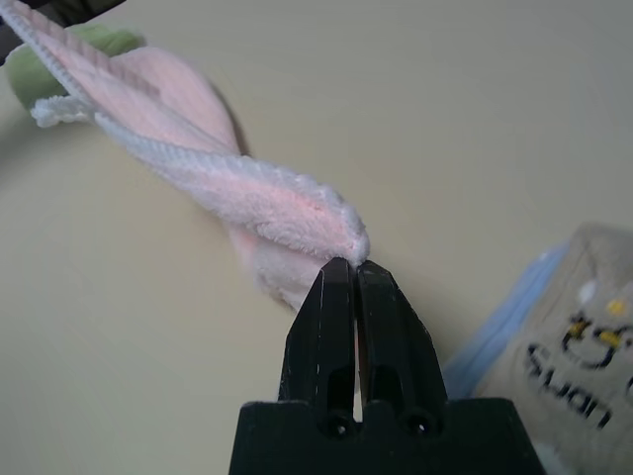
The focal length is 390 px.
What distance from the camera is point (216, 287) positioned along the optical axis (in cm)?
29.0

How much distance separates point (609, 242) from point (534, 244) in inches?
2.61

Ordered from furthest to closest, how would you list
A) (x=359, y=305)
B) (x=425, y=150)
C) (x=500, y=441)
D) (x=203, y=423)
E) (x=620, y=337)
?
(x=425, y=150) → (x=203, y=423) → (x=620, y=337) → (x=359, y=305) → (x=500, y=441)

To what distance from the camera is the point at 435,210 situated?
0.991 feet

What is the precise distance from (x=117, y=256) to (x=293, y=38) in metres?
0.36

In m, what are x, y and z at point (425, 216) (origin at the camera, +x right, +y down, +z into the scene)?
(0.090, -0.017, 0.300)

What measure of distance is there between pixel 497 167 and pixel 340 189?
0.13m

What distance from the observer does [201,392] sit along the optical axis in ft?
0.81

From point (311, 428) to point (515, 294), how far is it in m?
0.19

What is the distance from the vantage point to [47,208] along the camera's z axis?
0.37 metres

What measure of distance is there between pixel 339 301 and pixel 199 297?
20.8 centimetres

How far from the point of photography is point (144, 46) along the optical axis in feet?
1.75

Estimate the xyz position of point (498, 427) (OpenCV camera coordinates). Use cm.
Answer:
(3.0, 3.0, 6.1)

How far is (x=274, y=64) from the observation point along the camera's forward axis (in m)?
0.47

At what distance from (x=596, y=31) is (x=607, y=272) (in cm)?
35.8

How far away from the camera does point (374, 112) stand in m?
0.38

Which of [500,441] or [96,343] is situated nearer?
[500,441]

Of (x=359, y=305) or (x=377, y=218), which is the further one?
(x=377, y=218)

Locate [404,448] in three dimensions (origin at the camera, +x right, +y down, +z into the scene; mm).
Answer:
(14, 32, 59)

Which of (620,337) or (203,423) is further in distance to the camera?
(203,423)

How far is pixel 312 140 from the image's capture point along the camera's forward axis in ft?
1.23

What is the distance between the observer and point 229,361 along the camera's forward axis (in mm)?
255

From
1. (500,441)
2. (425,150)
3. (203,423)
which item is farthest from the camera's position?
(425,150)
